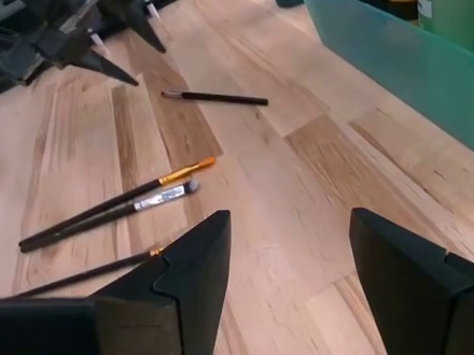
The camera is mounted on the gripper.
the long dark handle seen at 125,197 left-right relation to gripper = left
remaining gripper advance to the long dark handle seen at 125,197 (cm) = 15.4
